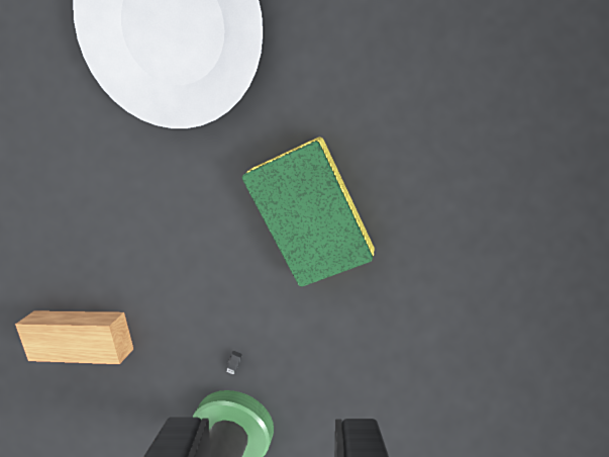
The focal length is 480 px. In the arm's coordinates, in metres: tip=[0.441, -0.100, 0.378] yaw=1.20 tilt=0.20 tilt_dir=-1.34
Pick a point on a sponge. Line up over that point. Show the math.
Sponge: at (309, 212)
Where the gripper would land: (369, 159)
Offset right in the image: about -0.047 m
Offset up in the image: about -0.043 m
Image right, in the arm's axes = (cos(yaw), sin(yaw)) = (cos(1.20), sin(1.20)) = (0.362, 0.932)
Image up, in the arm's axes = (-sin(yaw), cos(yaw)) = (-0.932, 0.362)
Move = offset right * image right + offset up * image up = -0.047 * (0.362, 0.932) + (-0.043) * (-0.932, 0.362) = (0.023, -0.059) m
Target = tip + move = (0.441, -0.100) + (0.023, -0.059) = (0.464, -0.159) m
Distance to move = sqrt(0.023^2 + (-0.059)^2) = 0.063 m
Already lined up (within 0.02 m)? 0.063 >= 0.02, so no
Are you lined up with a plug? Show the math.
Plug: at (233, 362)
Where the gripper would land: (369, 159)
Offset right in the image: about -0.129 m
Offset up in the image: about -0.220 m
Image right, in the arm's axes = (cos(yaw), sin(yaw)) = (cos(1.20), sin(1.20)) = (0.362, 0.932)
Image up, in the arm's axes = (-sin(yaw), cos(yaw)) = (-0.932, 0.362)
Move = offset right * image right + offset up * image up = -0.129 * (0.362, 0.932) + (-0.220) * (-0.932, 0.362) = (0.158, -0.200) m
Target = tip + move = (0.441, -0.100) + (0.158, -0.200) = (0.599, -0.300) m
Distance to move = sqrt(0.158^2 + (-0.200)^2) = 0.255 m
Lined up (within 0.02 m)? 0.255 >= 0.02, so no
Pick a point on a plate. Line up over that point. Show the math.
Plate: at (172, 54)
Where the gripper would land: (369, 159)
Offset right in the image: about -0.167 m
Offset up in the image: about 0.079 m
Image right, in the arm's axes = (cos(yaw), sin(yaw)) = (cos(1.20), sin(1.20)) = (0.362, 0.932)
Image up, in the arm's axes = (-sin(yaw), cos(yaw)) = (-0.932, 0.362)
Move = offset right * image right + offset up * image up = -0.167 * (0.362, 0.932) + 0.079 * (-0.932, 0.362) = (-0.134, -0.127) m
Target = tip + move = (0.441, -0.100) + (-0.134, -0.127) = (0.307, -0.227) m
Distance to move = sqrt((-0.134)^2 + (-0.127)^2) = 0.185 m
Already lined up (within 0.02 m)? 0.185 >= 0.02, so no
